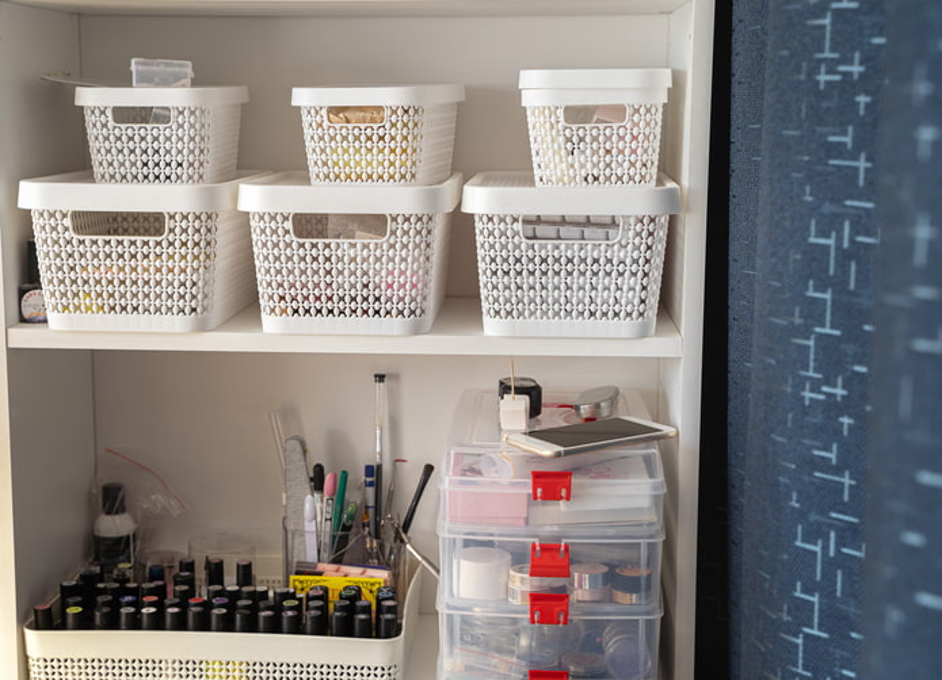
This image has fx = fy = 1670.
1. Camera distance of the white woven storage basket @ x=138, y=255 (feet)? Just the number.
4.5
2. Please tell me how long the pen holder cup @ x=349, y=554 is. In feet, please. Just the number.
0.4
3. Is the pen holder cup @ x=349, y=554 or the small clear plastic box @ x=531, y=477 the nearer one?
small clear plastic box
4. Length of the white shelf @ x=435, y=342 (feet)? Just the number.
1.8
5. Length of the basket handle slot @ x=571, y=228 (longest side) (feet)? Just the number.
0.3
